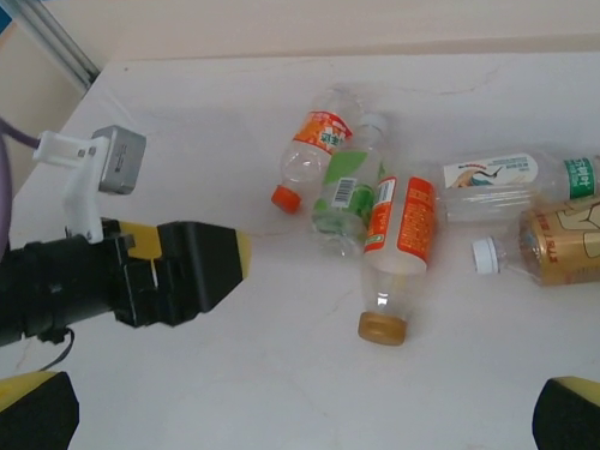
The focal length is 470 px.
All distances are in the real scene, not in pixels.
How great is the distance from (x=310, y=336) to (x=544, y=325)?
20.4 cm

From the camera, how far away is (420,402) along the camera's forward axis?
0.389 meters

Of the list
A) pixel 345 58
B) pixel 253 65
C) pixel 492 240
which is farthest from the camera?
pixel 253 65

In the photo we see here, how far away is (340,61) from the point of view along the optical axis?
2.092 feet

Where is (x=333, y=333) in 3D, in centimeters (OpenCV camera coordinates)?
(3.1, 10.2, 44.4)

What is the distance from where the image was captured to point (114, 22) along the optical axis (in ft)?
2.428

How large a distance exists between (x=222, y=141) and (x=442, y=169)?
12.32 inches

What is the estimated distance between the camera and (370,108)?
57.6cm

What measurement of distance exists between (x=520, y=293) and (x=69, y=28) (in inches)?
31.30

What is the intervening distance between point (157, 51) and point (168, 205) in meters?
0.317

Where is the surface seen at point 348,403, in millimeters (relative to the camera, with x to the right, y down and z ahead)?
(42, 155, 406)

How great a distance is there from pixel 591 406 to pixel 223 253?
253mm

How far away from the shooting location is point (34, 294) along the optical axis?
0.881ft

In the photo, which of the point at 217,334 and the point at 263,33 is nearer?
the point at 217,334

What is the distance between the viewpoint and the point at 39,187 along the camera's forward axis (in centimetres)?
70.8

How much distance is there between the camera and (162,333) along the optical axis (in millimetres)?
504

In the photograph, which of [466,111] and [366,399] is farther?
[466,111]

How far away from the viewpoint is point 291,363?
0.441 metres

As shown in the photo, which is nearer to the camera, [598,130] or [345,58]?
[598,130]

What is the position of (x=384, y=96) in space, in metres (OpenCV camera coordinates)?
(0.104, -0.157, 0.579)

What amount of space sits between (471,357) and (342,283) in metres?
0.136

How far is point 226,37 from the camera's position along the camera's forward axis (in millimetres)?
691

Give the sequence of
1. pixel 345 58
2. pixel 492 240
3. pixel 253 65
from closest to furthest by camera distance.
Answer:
pixel 492 240 → pixel 345 58 → pixel 253 65
